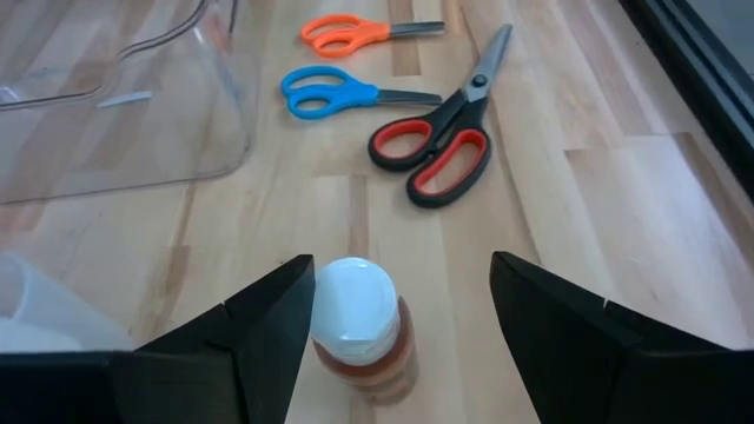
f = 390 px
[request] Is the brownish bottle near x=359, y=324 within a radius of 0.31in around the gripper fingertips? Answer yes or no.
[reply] No.
